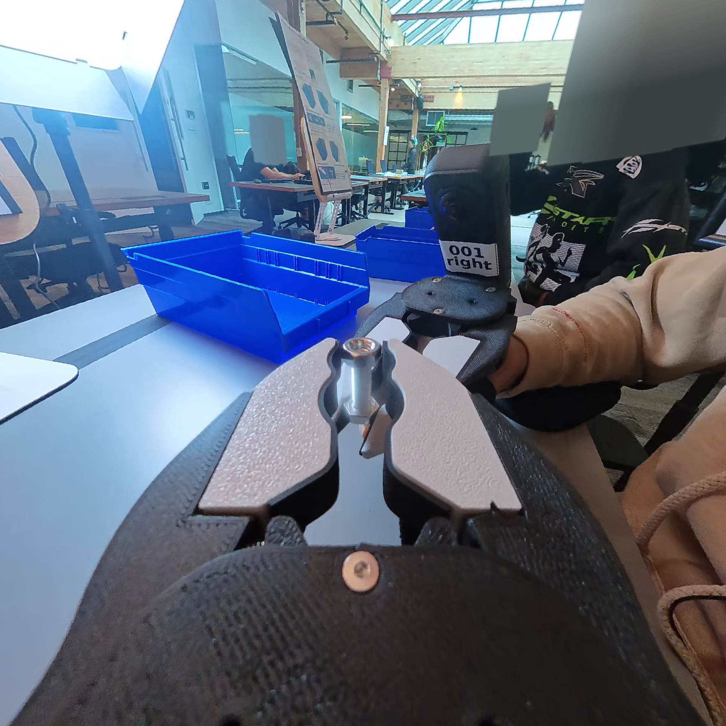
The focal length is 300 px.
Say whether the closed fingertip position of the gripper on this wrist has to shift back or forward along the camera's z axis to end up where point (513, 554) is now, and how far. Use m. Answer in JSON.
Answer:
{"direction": "back", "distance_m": 0.089}

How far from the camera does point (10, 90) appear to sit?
0.41 meters

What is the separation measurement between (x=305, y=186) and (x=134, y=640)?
12.001ft

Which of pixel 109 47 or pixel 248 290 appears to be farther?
pixel 109 47

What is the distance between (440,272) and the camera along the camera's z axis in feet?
2.45

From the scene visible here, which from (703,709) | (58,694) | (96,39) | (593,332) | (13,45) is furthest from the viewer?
(96,39)

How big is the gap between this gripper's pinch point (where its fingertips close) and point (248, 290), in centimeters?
23.1

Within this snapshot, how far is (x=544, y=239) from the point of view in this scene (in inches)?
28.76

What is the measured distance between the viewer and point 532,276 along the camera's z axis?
0.77m

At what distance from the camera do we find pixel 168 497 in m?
0.07

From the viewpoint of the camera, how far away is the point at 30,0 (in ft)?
1.28

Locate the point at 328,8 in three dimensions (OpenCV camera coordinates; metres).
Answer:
(-0.547, -5.602, 4.813)

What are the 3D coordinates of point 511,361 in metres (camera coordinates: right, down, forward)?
(0.125, -0.001, 0.257)

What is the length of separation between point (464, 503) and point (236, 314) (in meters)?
0.36

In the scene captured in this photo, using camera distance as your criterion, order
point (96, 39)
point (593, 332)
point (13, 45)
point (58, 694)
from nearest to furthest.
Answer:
1. point (58, 694)
2. point (593, 332)
3. point (13, 45)
4. point (96, 39)

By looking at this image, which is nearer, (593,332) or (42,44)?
(593,332)

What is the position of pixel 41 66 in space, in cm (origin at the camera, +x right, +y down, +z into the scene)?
(-45.8, -42.2, 43.4)

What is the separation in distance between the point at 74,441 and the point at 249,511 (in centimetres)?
31.4

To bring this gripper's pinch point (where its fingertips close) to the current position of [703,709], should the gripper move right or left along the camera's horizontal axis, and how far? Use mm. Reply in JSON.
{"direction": "right", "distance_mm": 167}

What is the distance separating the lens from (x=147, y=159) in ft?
13.48

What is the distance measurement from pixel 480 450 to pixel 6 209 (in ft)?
1.50

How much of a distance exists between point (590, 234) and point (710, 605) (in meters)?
0.70

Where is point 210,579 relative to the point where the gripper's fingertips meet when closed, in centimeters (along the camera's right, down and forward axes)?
(-2.4, 4.3, -9.6)

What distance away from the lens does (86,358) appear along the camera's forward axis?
0.38 m

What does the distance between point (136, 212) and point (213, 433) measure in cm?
410.2

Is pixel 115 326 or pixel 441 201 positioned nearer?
pixel 441 201

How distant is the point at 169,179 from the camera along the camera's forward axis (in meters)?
4.40
